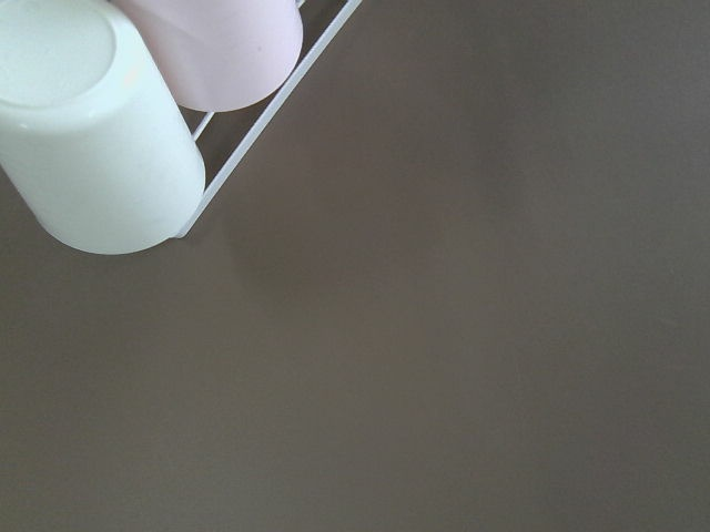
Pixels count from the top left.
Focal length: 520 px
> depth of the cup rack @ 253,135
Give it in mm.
313 millimetres.
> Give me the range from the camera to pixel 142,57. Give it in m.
0.178 metres.
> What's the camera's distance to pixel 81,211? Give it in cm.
20.1 centimetres.
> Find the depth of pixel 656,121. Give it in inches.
11.8 inches.
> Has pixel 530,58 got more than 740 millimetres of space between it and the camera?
No.
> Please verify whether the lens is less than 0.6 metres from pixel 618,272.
Yes.
